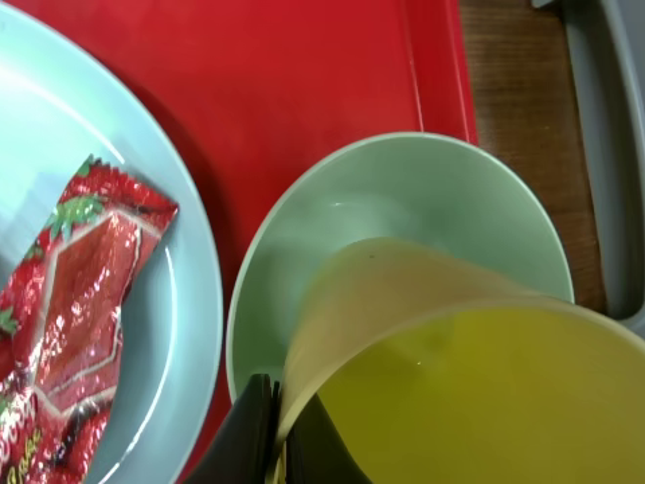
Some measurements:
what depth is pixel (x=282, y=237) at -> roughly 158 millimeters
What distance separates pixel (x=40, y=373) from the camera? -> roughly 117 millimeters
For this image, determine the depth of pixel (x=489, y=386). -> roughly 122 millimeters
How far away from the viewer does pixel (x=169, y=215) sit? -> roughly 133 millimeters
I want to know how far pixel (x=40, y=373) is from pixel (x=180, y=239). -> roughly 55 millimeters
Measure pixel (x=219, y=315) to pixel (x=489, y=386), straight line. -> roughly 80 millimeters
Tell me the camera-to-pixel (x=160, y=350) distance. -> roughly 137 millimeters
